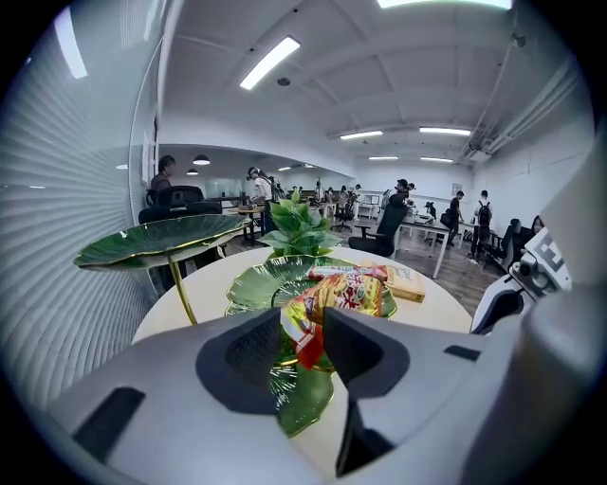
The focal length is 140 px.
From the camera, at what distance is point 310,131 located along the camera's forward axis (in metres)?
4.061

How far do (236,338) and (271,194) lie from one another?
2678 mm

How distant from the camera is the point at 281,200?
17.60 inches

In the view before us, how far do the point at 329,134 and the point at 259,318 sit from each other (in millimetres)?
5789

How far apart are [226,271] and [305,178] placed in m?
5.164

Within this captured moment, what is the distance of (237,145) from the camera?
276.9cm

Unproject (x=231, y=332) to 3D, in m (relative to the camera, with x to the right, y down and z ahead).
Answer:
(-0.040, 0.051, 0.066)

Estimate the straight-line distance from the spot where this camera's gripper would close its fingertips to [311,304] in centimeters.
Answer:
3.1

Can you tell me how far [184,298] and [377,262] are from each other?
691 mm

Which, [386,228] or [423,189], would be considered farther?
[423,189]

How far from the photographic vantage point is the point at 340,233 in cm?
397.4

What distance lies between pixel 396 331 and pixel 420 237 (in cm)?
567.6

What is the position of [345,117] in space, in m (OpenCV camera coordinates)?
(1.241, -3.635, 3.393)

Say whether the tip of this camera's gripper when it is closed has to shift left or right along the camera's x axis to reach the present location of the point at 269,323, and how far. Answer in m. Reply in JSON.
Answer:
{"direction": "left", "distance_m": 0.032}

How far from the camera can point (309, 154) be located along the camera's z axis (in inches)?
170.37

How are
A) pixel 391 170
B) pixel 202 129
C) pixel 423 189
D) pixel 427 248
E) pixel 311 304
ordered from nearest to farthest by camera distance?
pixel 311 304
pixel 202 129
pixel 427 248
pixel 423 189
pixel 391 170

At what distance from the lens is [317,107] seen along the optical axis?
3.012m

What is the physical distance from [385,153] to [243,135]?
5185 mm

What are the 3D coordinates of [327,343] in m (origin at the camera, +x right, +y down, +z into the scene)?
(0.018, 0.080, 0.096)

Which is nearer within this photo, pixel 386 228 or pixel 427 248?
pixel 386 228

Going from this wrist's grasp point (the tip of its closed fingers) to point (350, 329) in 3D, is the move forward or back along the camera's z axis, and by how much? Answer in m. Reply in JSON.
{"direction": "back", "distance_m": 0.034}

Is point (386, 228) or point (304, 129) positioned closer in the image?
point (386, 228)

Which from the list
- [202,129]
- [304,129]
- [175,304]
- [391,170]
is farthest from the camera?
[391,170]

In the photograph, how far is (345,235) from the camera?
3.815 metres

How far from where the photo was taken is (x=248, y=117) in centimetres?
269.1

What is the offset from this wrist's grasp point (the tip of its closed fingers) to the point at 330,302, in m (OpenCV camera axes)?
(0.018, 0.007, 0.020)

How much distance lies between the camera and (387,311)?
5.16 inches
